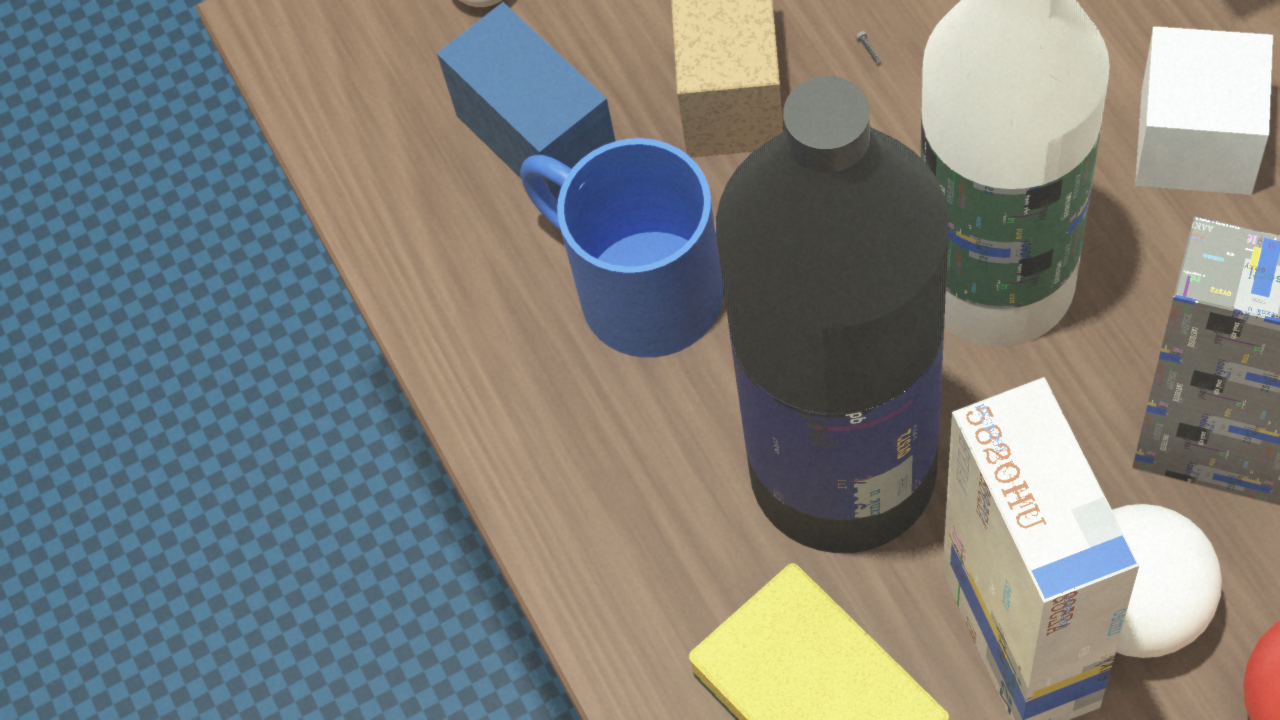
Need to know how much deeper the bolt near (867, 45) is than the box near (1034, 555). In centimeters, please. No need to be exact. 31cm
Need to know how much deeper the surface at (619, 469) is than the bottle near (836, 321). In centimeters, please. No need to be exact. 24cm
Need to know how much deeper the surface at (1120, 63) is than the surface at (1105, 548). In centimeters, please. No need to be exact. 30cm
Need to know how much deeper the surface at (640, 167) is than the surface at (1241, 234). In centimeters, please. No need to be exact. 16cm
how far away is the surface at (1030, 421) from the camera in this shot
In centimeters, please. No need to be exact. 87cm
